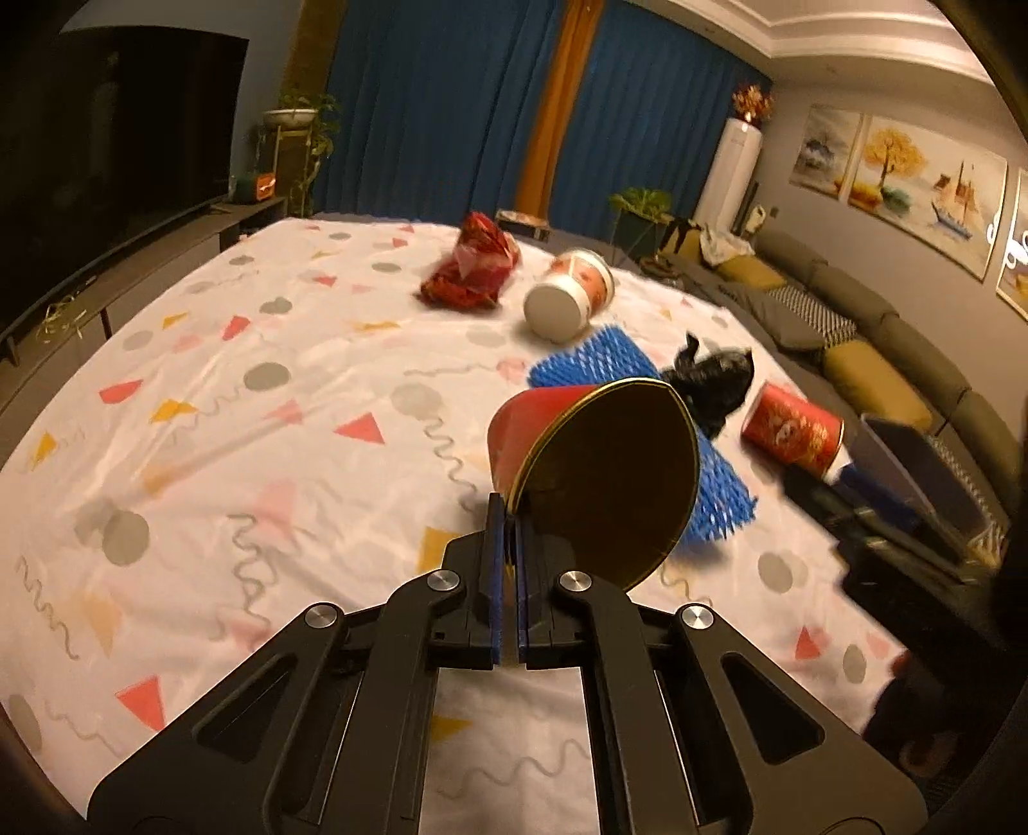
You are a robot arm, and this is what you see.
<question>The red wrapper near (473, 277) width?</question>
<answer>54 mm.</answer>
<question>What distance separates the red paper cup near (801, 433) from the red wrapper near (473, 277)?</question>
<answer>309 mm.</answer>
<question>Which is nearer to us in this shot, the red paper cup near (801, 433) or the red wrapper near (473, 277)?</question>
<answer>The red paper cup.</answer>
